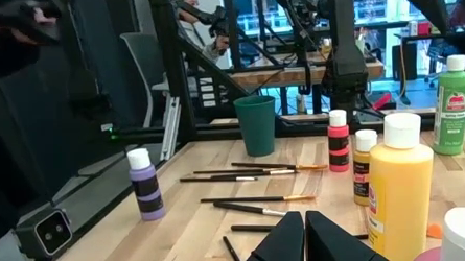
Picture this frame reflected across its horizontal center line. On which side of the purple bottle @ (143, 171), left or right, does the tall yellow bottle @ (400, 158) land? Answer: right
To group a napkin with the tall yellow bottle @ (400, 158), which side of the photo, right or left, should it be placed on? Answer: right
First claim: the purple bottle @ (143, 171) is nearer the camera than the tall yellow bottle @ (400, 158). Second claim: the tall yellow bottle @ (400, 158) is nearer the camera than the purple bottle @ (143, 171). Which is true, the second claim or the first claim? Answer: the second claim
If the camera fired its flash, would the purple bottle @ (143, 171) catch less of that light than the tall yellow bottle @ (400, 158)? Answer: yes
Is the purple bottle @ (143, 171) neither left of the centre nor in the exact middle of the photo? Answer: no
